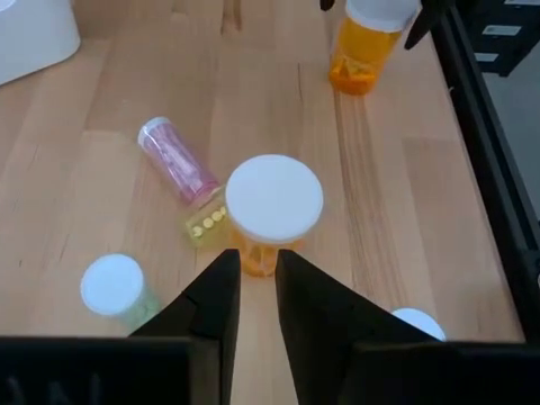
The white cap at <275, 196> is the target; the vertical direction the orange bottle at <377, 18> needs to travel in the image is down.
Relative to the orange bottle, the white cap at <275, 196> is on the left in the image.
